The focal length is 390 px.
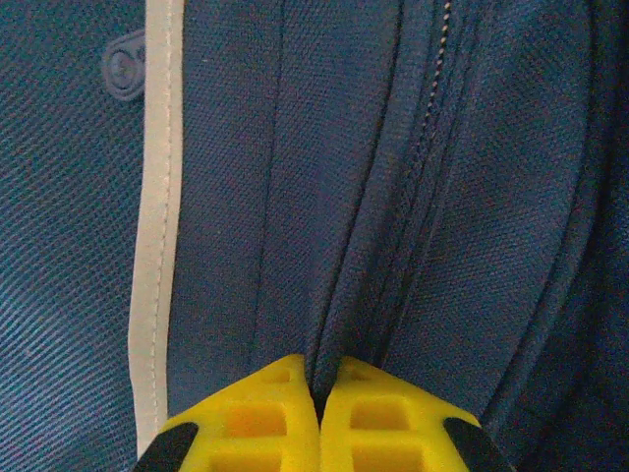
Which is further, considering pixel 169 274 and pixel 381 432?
pixel 169 274

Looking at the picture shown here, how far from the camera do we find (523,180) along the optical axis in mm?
85

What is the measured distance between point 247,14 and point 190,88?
0.067ft

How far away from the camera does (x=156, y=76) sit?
3.38 inches

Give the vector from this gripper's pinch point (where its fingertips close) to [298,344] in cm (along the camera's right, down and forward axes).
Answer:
(-0.6, -0.7, 0.7)

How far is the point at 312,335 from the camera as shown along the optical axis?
0.256ft

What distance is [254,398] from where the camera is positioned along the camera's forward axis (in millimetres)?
71

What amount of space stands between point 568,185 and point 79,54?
0.379 ft

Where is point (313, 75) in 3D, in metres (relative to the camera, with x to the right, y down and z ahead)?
(0.000, -0.034, 0.082)

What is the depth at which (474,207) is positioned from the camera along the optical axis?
0.279 feet

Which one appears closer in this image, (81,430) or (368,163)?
(368,163)

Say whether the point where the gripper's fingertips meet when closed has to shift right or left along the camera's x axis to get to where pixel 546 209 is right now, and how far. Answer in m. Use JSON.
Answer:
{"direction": "right", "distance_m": 0.049}

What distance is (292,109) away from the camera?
0.278ft

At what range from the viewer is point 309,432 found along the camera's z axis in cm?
6.1

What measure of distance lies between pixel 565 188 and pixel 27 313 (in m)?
0.134

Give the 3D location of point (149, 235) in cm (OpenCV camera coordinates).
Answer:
(-4.0, 0.0, 9.4)

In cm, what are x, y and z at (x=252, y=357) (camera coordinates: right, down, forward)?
(-1.7, 3.3, 10.5)

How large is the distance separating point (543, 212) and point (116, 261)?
0.341 ft

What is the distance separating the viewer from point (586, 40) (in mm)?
79

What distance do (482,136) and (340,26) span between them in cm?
3.6

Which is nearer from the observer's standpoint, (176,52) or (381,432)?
(381,432)

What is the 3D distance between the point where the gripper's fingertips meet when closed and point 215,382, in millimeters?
33

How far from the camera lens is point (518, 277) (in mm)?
87

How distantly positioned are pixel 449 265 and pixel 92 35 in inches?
3.87
